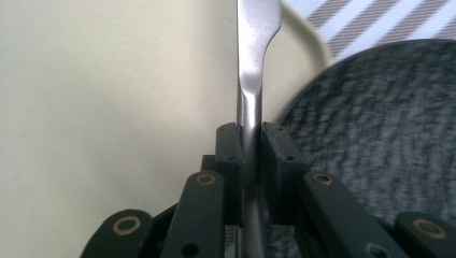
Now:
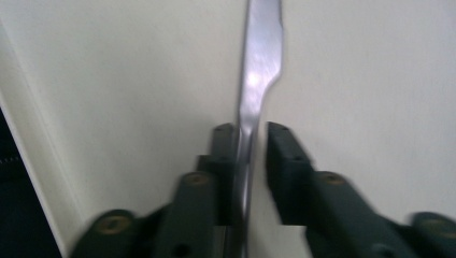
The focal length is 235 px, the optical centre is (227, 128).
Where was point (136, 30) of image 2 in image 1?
out of view
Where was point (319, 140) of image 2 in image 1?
[133, 118]
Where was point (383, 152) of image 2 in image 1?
[181, 116]
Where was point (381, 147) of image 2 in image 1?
[178, 113]
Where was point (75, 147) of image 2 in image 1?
out of view
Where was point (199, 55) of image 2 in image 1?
[35, 76]
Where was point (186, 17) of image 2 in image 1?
[21, 50]
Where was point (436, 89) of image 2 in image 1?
[209, 62]
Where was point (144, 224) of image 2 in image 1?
on the gripper
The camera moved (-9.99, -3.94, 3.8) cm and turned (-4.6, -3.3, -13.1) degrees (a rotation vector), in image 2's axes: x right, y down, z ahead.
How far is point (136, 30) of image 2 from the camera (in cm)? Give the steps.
Match in image 1: out of view, so can't triangulate
Estimated depth ~ 13.7 cm
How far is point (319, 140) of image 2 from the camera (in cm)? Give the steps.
Match in image 1: (133, 118)
Lens distortion: small
Without the rotation = (133, 118) rotated by (4.6, 3.3, 13.1) degrees = (154, 80)
Disparity in x = 154 - 319 = -165 px
Pixels from centre = 154 - 227 = -73 px
Depth = (focal length * move right - pixels from centre * move ahead) / disparity = (235 * (-9.99) - (-73) * 3.8) / (-165) = (-2347.65 - (-277.4)) / (-165) = -2070.25 / (-165) = 12.5 cm
